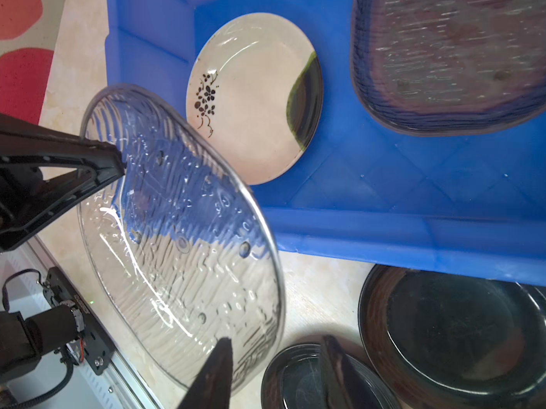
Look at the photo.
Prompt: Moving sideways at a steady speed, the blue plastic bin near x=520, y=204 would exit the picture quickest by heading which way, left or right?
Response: right

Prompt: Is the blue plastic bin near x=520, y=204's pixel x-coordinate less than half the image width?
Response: no

